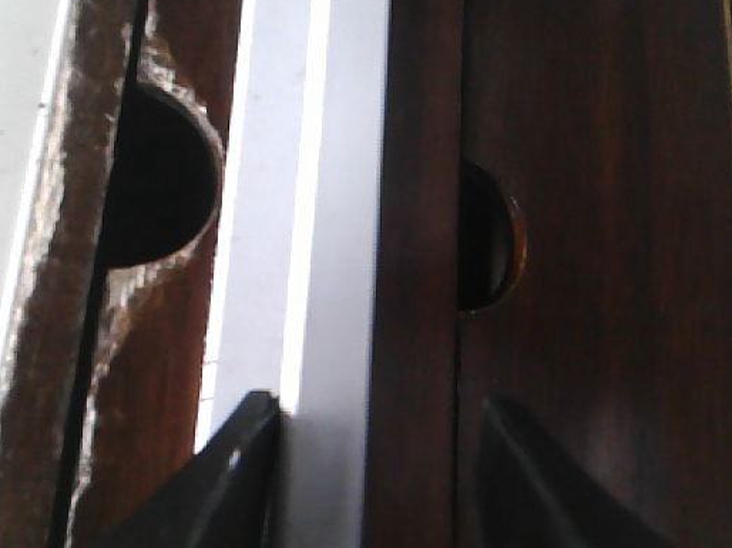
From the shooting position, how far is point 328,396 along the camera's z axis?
10.2 centimetres

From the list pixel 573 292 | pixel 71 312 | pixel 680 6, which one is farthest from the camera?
pixel 680 6

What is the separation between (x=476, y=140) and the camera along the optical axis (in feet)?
0.60

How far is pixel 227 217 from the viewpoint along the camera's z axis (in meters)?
0.13

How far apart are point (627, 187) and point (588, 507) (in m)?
0.13

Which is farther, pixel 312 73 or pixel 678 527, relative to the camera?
pixel 678 527

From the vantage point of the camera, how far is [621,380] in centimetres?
18.4

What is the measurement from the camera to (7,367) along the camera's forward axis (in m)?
0.14

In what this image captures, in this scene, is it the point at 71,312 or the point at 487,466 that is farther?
the point at 71,312

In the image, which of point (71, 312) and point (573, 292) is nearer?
point (71, 312)

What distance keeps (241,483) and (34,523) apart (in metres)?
0.07

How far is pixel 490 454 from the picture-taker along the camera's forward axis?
4.29 inches

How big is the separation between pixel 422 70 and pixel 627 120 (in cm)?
7.1

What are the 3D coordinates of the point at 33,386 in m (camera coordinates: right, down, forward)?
(-0.062, 0.021, 0.136)

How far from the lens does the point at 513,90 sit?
0.19 metres

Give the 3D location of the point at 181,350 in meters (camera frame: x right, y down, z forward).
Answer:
(-0.038, 0.016, 0.147)

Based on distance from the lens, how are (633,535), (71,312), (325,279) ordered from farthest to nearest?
(71,312)
(325,279)
(633,535)

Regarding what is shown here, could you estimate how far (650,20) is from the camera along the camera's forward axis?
21.1 cm

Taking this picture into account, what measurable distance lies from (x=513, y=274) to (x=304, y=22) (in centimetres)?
8.7

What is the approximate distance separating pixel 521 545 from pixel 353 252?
0.153 ft

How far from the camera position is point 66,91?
0.14 meters

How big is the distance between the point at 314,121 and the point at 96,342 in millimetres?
66

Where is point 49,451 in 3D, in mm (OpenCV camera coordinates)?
(-59, 33, 135)
